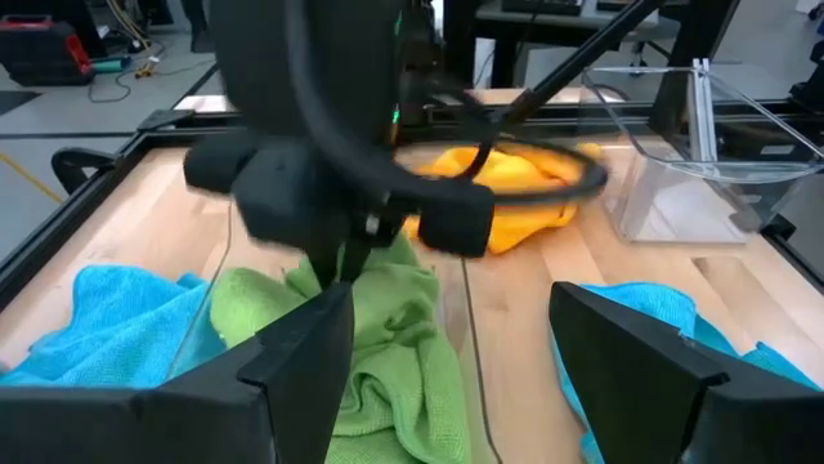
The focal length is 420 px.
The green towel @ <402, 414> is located 0.140 m from the end effector's fingertips.
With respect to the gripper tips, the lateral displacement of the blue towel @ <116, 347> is 0.208 m left.
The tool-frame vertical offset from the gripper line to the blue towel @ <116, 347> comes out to 0.107 m down.
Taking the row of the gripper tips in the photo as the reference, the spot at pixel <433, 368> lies below it.
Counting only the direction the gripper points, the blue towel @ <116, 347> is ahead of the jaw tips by 0.134 m.
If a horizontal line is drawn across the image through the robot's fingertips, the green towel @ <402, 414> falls below it.
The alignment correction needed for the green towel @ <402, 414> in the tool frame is 0.017 m left and 0.112 m down.
